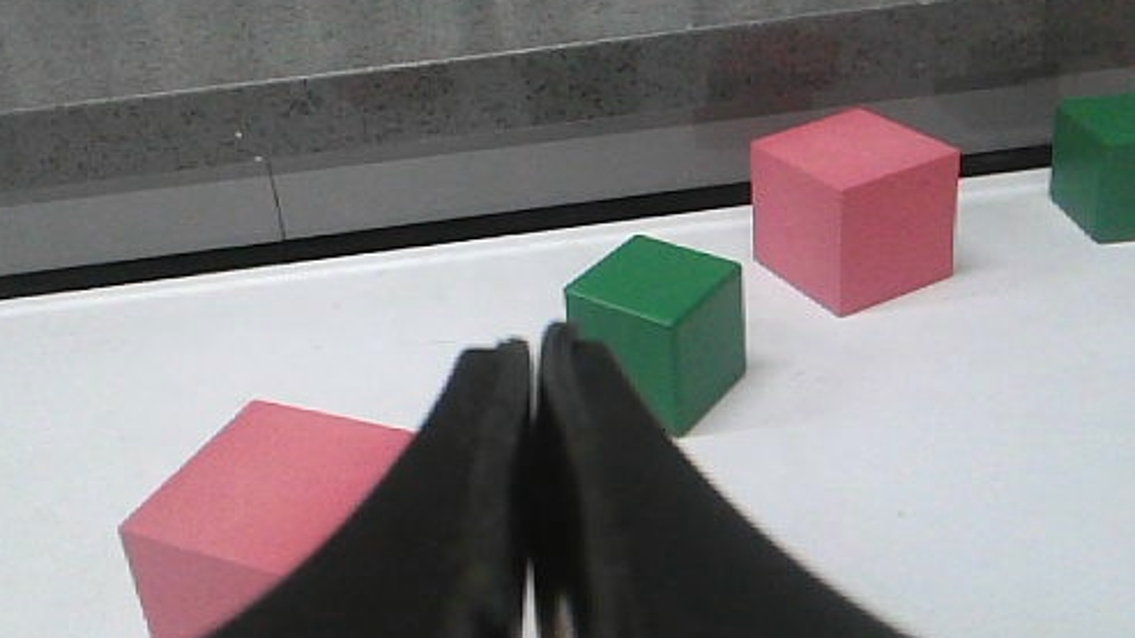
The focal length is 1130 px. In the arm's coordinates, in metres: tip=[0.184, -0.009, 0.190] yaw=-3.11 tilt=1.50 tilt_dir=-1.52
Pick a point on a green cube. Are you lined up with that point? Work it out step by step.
Green cube: pixel (661, 323)
Where the gripper would land if lowered straight down: below the picture
Offset right in the picture ≈ 0.031 m
Offset up in the picture ≈ 0.241 m
Picture right, in the arm's axes = (cos(yaw), sin(yaw)) = (cos(-3.11), sin(-3.11)) = (-1.000, -0.032)
Picture up, in the arm's axes = (-sin(yaw), cos(yaw)) = (0.032, -1.000)
Move = offset right × picture right + offset up × picture up = 0.031 × (-1.000, -0.032) + 0.241 × (0.032, -1.000) = (-0.023, -0.242) m
Target = tip + move = (0.184, -0.009) + (-0.023, -0.242) = (0.161, -0.251) m
Distance to move = √((-0.023)² + (-0.242)²) = 0.243 m
Lined up (within 0.02 m)? 0.243 ≥ 0.02, so no
